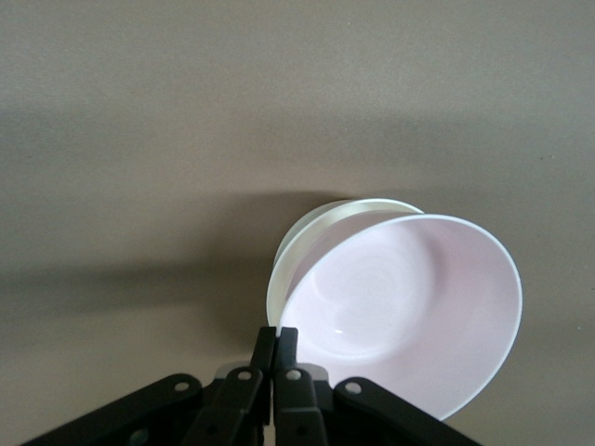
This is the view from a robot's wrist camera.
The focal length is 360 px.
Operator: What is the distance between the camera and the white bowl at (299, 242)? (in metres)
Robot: 0.198 m
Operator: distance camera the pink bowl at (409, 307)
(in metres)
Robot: 0.197 m
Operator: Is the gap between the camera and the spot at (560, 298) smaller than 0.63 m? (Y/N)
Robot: Y
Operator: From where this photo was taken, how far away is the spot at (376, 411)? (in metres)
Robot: 0.100 m
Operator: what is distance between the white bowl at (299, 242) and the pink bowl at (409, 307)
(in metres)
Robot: 0.070 m
